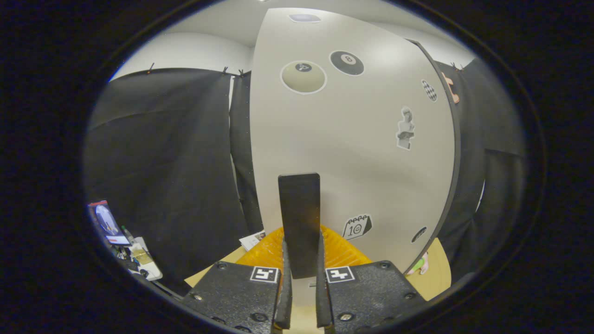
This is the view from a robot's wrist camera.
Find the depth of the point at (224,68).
Maybe 0.876m.
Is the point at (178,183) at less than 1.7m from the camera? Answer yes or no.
Yes
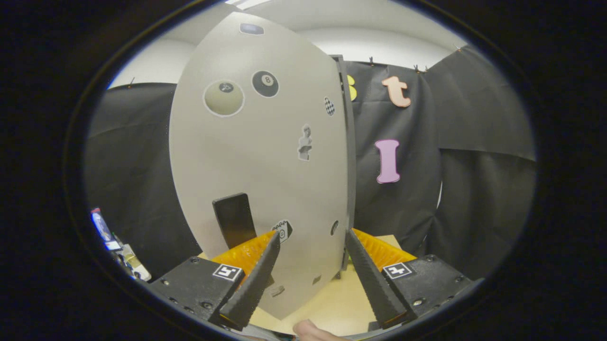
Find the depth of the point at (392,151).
Maybe 0.861m.
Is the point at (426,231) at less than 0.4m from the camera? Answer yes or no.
No
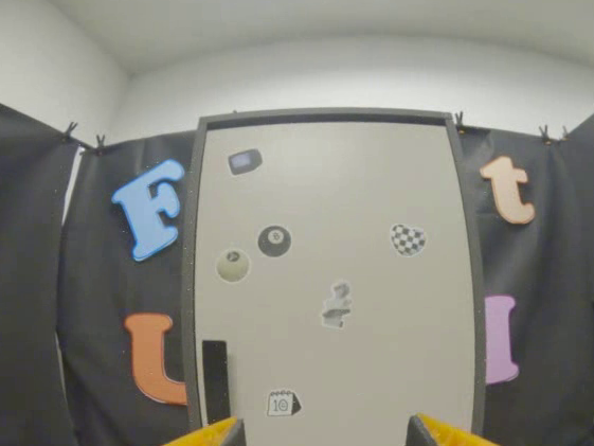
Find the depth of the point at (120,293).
Maybe 1.074m.
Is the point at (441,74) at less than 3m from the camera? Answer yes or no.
Yes
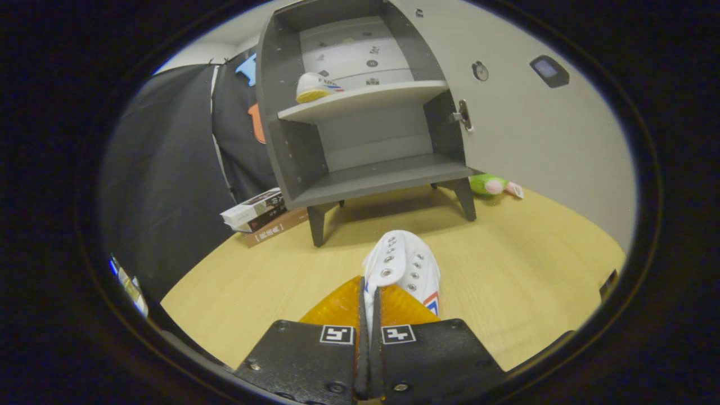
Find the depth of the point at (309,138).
Maybe 0.458m.
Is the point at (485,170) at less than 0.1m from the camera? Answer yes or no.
No
